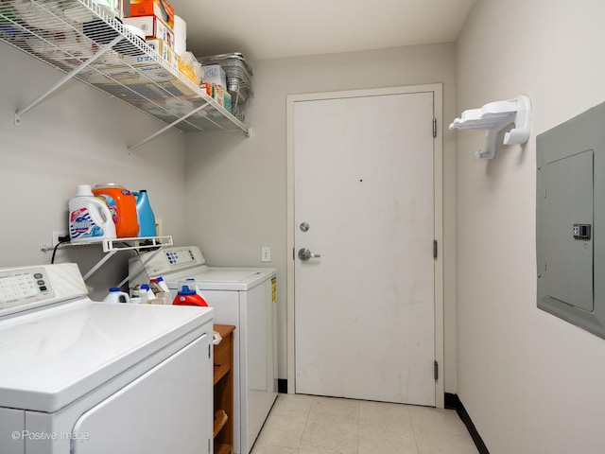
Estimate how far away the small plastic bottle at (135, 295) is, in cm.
151.9
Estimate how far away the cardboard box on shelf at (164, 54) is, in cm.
144.1
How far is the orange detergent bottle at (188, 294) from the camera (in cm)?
156.2
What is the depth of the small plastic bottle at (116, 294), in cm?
143.9
